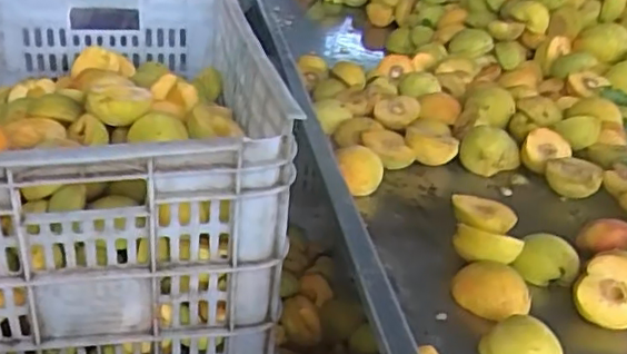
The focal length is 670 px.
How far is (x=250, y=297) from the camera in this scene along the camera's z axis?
0.609 meters

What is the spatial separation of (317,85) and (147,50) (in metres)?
0.275

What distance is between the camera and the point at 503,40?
1.153 meters

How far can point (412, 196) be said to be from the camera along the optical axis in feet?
2.627

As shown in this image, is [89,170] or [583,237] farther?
[583,237]

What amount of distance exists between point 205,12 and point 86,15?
0.177m

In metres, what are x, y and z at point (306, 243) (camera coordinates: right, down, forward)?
(-0.012, 0.103, 1.030)

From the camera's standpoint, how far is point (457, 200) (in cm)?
72.8

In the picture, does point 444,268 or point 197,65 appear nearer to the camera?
point 444,268

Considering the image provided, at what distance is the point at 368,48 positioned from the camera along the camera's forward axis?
147.8 cm

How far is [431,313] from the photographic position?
0.603 metres

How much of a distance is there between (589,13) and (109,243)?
0.922 metres

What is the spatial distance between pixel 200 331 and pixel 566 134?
0.562 metres

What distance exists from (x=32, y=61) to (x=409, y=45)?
2.142ft

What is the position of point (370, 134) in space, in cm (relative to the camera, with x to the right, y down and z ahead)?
(7.1, -5.4, 86.2)

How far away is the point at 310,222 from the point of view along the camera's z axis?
1074 mm

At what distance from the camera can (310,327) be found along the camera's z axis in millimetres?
838

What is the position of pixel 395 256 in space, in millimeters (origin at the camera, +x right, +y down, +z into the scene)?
(81, 80, 673)

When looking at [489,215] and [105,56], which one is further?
[105,56]

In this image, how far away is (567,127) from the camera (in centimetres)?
89.8

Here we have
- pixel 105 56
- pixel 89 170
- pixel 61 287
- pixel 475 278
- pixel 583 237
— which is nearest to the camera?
pixel 89 170

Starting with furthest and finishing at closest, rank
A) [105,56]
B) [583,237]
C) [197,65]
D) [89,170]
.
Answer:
1. [197,65]
2. [105,56]
3. [583,237]
4. [89,170]

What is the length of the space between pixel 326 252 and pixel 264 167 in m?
0.488
